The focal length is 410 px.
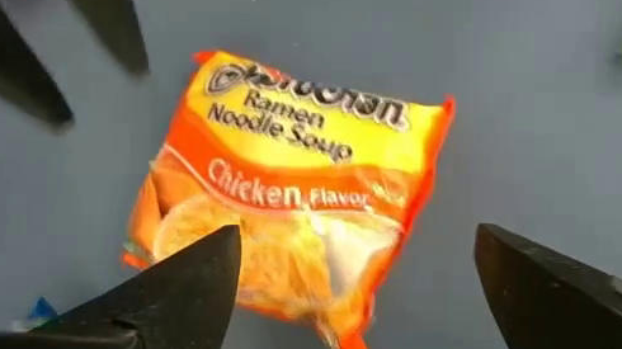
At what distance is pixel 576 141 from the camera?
0.623 feet

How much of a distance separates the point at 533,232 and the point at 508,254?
0.113 meters

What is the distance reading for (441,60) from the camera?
0.683 feet

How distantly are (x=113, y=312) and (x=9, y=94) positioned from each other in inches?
4.68

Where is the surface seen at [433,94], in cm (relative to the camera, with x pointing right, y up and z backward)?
(6.1, 4.0, -20.6)

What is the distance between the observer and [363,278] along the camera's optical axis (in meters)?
0.157

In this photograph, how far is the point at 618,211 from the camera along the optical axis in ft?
0.595

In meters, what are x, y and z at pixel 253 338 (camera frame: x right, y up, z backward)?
(-0.028, -0.079, -0.202)

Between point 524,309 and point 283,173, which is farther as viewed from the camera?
point 283,173

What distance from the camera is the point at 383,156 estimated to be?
6.57 inches

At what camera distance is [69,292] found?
0.223m

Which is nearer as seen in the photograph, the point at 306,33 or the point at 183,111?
the point at 183,111

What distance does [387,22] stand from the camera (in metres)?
0.217

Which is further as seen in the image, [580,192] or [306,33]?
[306,33]

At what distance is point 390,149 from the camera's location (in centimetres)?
16.8

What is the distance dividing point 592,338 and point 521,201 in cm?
13.4

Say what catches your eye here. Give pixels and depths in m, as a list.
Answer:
- orange packet (293, 192): 0.166 m

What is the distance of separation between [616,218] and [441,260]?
3.13 inches
